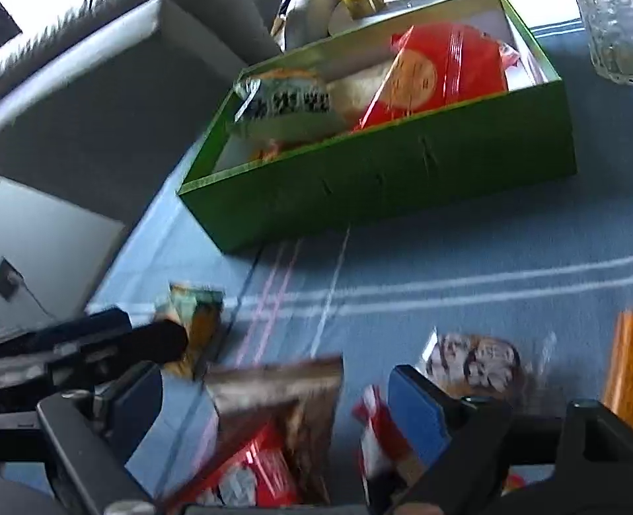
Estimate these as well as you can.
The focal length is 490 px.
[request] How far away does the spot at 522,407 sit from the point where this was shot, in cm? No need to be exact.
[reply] 20
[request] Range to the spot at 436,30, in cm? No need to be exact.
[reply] 33
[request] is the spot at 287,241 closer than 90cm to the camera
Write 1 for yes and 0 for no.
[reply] 1
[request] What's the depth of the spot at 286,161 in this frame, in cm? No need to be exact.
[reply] 32
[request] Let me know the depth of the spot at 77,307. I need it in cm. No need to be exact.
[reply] 131
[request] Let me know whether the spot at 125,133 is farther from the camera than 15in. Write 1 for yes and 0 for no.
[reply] 1
